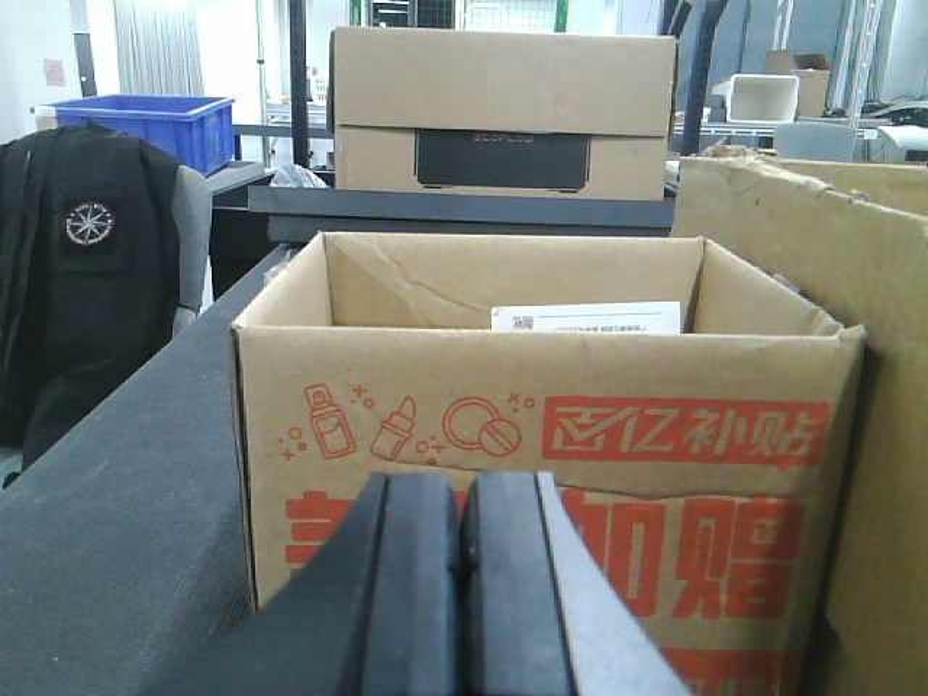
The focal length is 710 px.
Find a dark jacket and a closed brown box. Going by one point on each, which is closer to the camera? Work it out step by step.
Dark jacket: pixel (81, 276), depth ≈ 114.2 cm
Closed brown box: pixel (499, 113), depth ≈ 96.1 cm
Comparison: 96.1 < 114.2
Closer to the camera: closed brown box
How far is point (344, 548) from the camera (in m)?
0.083
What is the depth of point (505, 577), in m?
0.077
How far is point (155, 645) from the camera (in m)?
0.306
